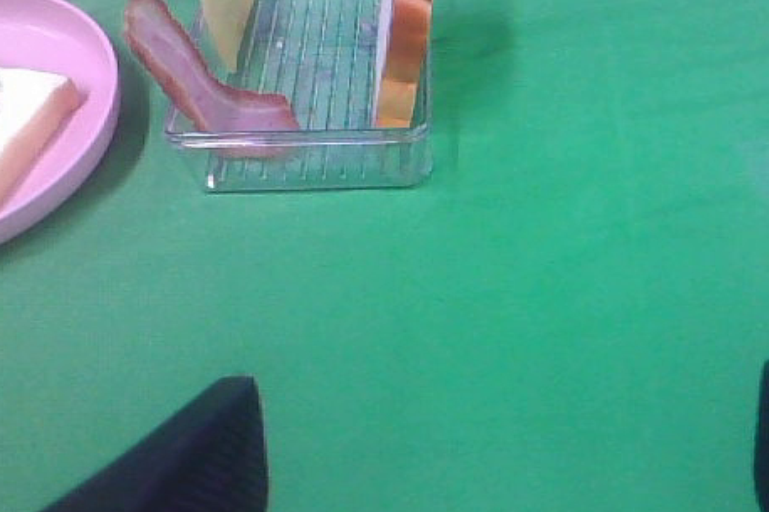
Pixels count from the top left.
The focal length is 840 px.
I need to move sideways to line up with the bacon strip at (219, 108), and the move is 14.9 centimetres left.
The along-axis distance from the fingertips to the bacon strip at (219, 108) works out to 36.1 centimetres.
